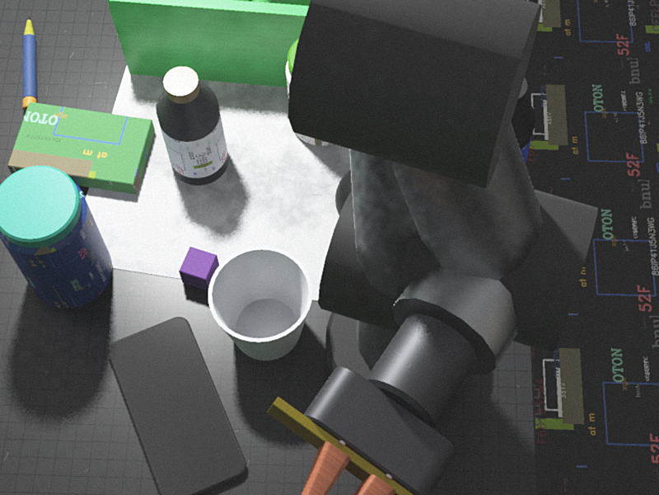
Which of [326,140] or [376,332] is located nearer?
[326,140]

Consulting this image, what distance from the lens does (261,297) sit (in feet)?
3.498

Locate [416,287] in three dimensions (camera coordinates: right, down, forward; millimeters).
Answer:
(55, 25, 735)

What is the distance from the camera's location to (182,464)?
0.998 m

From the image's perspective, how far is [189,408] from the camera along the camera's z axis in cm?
102.0

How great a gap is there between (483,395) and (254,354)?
204mm

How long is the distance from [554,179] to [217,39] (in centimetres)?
120.7

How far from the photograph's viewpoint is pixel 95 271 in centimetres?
103.9

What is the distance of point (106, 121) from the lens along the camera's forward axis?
3.725ft

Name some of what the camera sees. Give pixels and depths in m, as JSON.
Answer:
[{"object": "bottle", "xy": [192, 128], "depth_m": 1.038}, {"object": "marker", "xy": [29, 65], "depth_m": 1.176}]

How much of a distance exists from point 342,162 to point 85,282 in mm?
274

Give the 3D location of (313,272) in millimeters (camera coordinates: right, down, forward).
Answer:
(-15, 23, 1083)

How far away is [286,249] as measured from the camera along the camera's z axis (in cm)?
109.4

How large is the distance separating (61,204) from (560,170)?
1408mm

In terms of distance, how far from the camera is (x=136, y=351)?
1.044 m

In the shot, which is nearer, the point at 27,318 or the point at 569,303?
the point at 569,303

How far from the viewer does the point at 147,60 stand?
115.8cm

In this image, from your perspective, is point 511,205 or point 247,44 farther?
point 247,44
